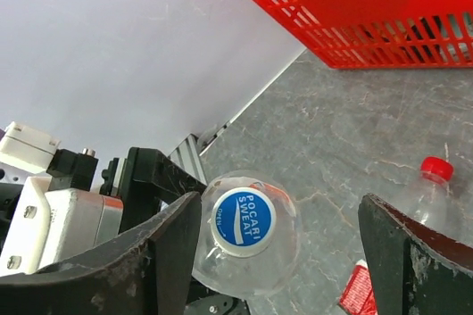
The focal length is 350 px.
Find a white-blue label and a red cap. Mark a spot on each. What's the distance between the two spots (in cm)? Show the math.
White-blue label: pixel (243, 219), depth: about 16.0 cm
Red cap: pixel (433, 165), depth: about 36.1 cm
Gap across the image: about 17.5 cm
Depth gap = 36.1 - 16.0 = 20.1 cm
Distance = sqrt(gap across the image^2 + depth gap^2) = sqrt(17.5^2 + 20.1^2) = 26.7 cm
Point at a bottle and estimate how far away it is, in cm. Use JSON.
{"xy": [246, 254], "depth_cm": 16.2}
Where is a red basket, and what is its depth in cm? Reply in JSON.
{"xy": [377, 6], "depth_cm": 37.9}
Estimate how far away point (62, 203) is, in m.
0.14
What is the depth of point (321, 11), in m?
0.43
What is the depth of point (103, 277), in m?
0.07
